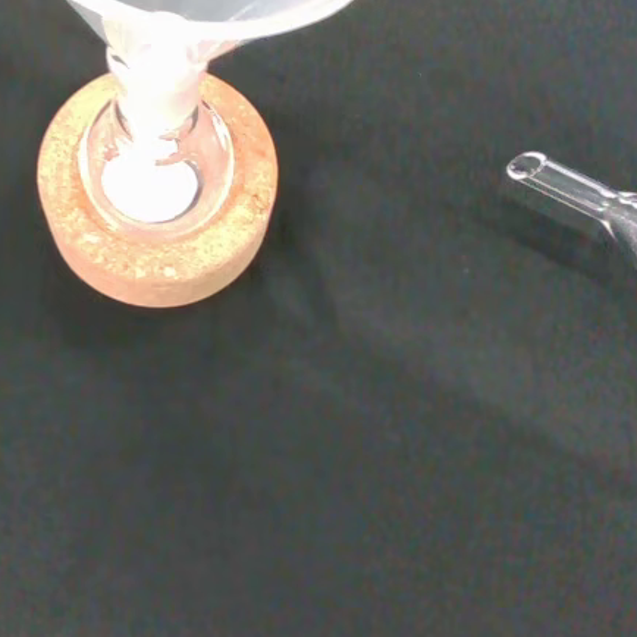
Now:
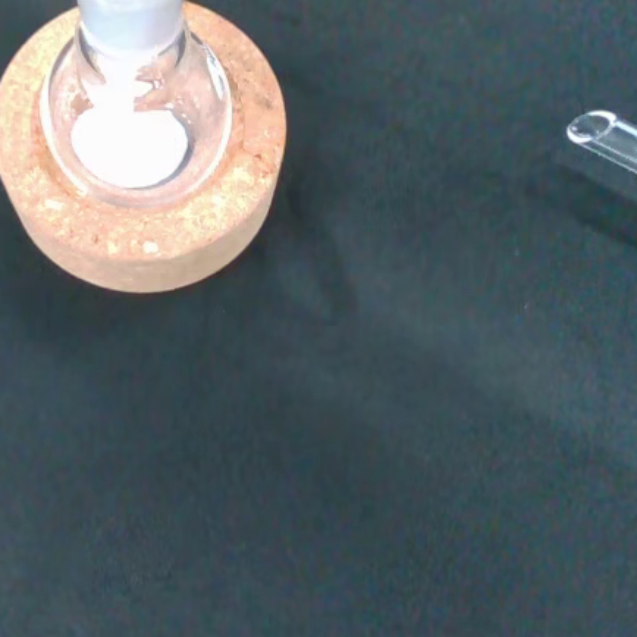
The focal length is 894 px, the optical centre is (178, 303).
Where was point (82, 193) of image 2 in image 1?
[113, 227]
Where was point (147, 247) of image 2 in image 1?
[167, 271]
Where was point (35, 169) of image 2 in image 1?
[75, 209]
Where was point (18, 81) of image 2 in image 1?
[59, 137]
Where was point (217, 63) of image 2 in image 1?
[222, 122]
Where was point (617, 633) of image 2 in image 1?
[551, 577]
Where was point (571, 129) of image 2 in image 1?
[510, 168]
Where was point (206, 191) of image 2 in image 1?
[213, 225]
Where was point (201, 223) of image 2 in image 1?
[211, 252]
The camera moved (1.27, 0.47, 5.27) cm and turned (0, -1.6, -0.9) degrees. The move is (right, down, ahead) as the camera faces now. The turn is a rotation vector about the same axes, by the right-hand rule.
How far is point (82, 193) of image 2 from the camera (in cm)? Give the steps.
Match in image 1: (113, 227)
Lens distortion: small
Without the rotation = (113, 227) rotated by (0, 1.6, 0.9) degrees = (139, 226)
Shift in x = 139 - 82 = 57 px
Pixels from centre = 139 - 178 = -39 px
Depth = (focal length * move right - pixels from centre * move ahead) / shift = (894 * 1.27 - (-39) * 5.27) / 57 = (1135.38 - (-205.53)) / 57 = 1340.91 / 57 = 23.5 cm
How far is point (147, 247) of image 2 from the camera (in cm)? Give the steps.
Match in image 1: (167, 271)
Lens distortion: small
Without the rotation = (167, 271) rotated by (0, 1.6, 0.9) degrees = (192, 271)
Shift in x = 192 - 147 = 45 px
Pixels from centre = 192 - 178 = 14 px
Depth = (focal length * move right - pixels from centre * move ahead) / shift = (894 * 1.27 - 14 * 5.27) / 45 = (1135.38 - 73.78) / 45 = 1061.6 / 45 = 23.6 cm
